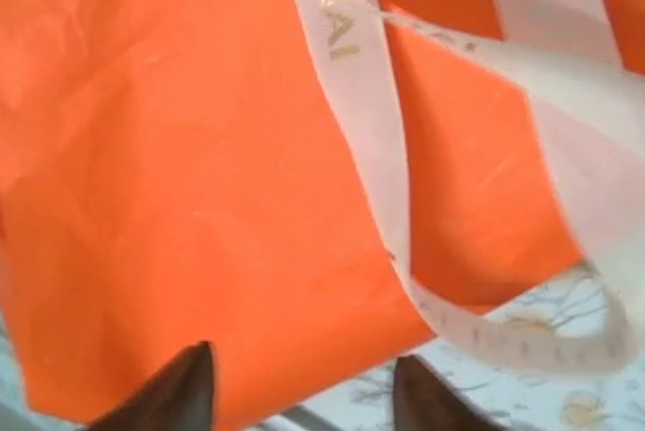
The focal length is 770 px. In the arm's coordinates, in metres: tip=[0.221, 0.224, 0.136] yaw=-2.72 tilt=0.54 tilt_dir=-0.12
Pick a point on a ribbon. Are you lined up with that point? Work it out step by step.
Ribbon: pixel (610, 125)
Where the gripper would land: (443, 183)
Gap right in the picture ≈ 0.040 m
Gap up in the picture ≈ 0.027 m
Picture right, in the arm's axes = (cos(yaw), sin(yaw)) = (cos(-2.72), sin(-2.72)) = (-0.912, -0.409)
Picture up, in the arm's axes = (-sin(yaw), cos(yaw)) = (0.409, -0.912)
Move = gap right * picture right + gap up * picture up = 0.040 * (-0.912, -0.409) + 0.027 * (0.409, -0.912) = (-0.025, -0.041) m
Target = tip + move = (0.221, 0.224) + (-0.025, -0.041) = (0.196, 0.183) m
Distance to move = sqrt((-0.025)^2 + (-0.041)^2) = 0.048 m
Lined up (within 0.02 m)? 0.048 >= 0.02, so no
